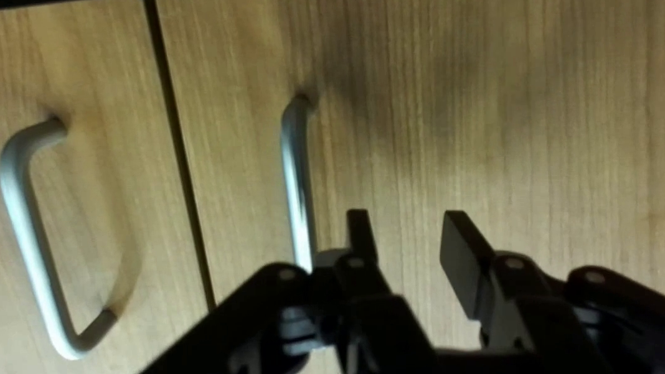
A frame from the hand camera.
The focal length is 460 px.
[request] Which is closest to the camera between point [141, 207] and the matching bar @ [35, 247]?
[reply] the matching bar @ [35, 247]
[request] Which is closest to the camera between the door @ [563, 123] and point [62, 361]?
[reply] the door @ [563, 123]
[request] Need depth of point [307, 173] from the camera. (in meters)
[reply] about 0.161 meters
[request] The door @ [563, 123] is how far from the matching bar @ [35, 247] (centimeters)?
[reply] about 21.0 centimeters
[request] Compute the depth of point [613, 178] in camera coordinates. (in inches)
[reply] about 7.2 inches
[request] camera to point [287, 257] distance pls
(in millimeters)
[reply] about 204 millimeters
